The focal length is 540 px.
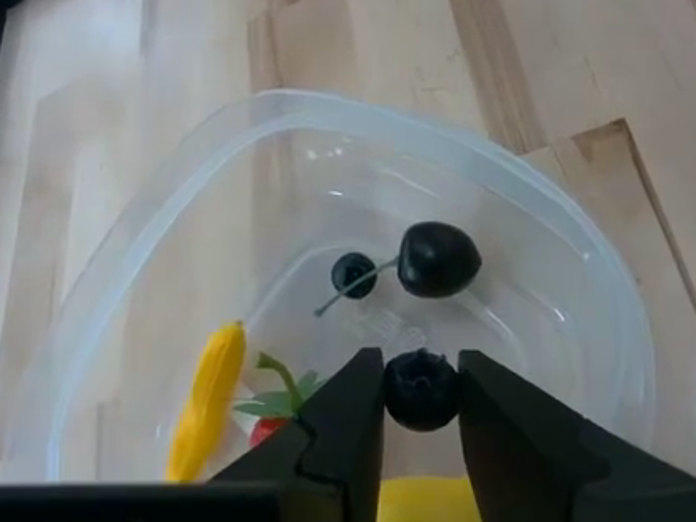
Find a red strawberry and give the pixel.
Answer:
(277, 415)

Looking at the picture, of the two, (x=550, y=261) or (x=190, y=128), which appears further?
(x=190, y=128)

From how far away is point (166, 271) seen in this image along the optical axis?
0.804 feet

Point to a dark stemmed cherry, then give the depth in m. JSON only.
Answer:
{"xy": [438, 259], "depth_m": 0.161}

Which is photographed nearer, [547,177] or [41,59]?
[547,177]

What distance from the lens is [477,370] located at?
0.09 meters

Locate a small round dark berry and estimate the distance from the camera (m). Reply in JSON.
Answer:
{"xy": [421, 381], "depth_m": 0.098}

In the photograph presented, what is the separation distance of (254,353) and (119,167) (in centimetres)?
14.7

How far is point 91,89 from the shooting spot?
33.1 centimetres

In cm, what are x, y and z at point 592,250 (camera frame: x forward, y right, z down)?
(16.3, 7.5, -0.3)

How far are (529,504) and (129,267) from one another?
230mm

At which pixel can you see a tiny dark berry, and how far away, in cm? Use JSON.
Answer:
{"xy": [354, 276], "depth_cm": 18.5}

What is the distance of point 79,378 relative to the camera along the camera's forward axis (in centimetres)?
24.6

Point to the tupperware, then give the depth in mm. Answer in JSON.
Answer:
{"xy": [332, 188], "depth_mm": 217}

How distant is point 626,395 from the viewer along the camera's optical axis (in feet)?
0.47

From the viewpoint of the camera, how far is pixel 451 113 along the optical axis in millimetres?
205

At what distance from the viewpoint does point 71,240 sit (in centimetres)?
28.6

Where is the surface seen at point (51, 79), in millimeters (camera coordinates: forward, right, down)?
(358, -190, -116)

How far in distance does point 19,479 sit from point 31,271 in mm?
107

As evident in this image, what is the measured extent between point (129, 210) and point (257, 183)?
3.04 inches

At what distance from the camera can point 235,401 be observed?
19.1cm

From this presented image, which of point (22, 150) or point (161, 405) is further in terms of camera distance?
point (22, 150)
